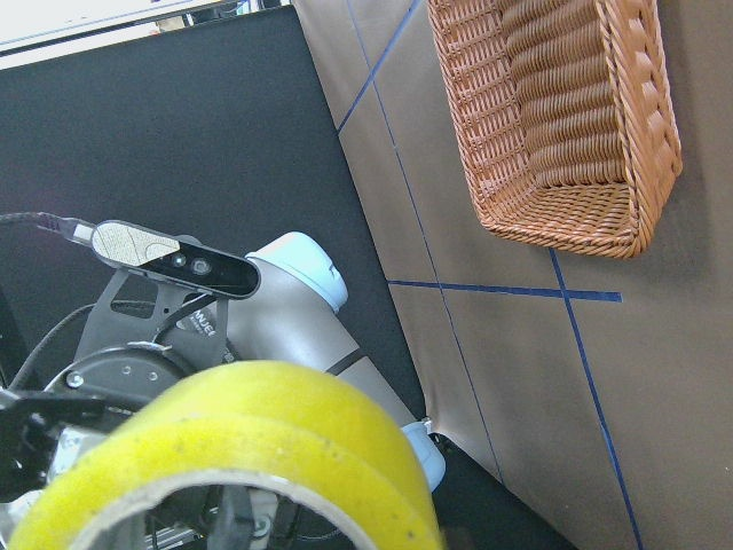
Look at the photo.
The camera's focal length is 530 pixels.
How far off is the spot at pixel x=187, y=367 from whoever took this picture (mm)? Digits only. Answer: 294
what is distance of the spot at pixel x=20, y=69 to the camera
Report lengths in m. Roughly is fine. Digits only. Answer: 1.19
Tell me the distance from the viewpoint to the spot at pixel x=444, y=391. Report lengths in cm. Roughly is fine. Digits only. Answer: 118
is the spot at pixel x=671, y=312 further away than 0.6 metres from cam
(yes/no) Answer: no
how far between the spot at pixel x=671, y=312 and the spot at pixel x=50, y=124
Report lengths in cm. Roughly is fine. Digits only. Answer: 130
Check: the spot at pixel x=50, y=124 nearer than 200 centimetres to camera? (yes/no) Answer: yes
